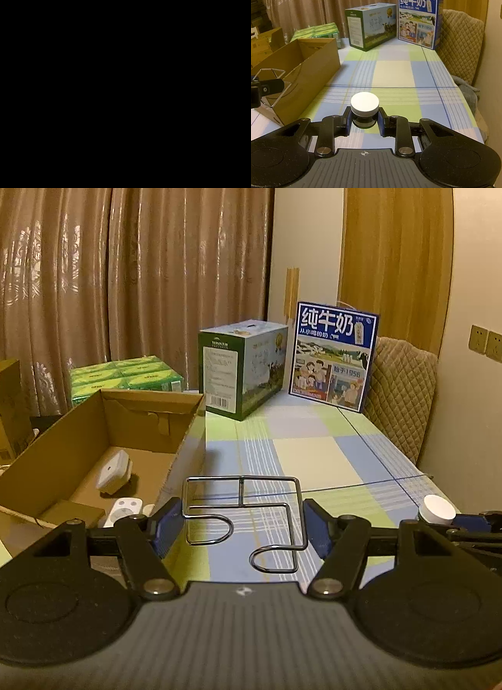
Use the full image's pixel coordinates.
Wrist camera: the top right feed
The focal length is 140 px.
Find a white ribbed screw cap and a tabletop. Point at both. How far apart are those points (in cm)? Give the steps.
White ribbed screw cap: pixel (365, 106), depth ≈ 12.6 cm
Tabletop: pixel (393, 76), depth ≈ 49.4 cm
Gap in the image plane ≈ 10.5 cm
Depth gap = 49.4 - 12.6 = 36.8 cm
Distance = √(gap in the image plane² + depth gap²) = √(10.5² + 36.8²) = 38.3 cm
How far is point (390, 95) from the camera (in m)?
0.42
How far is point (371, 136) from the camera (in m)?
0.31
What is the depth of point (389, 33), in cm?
74.9
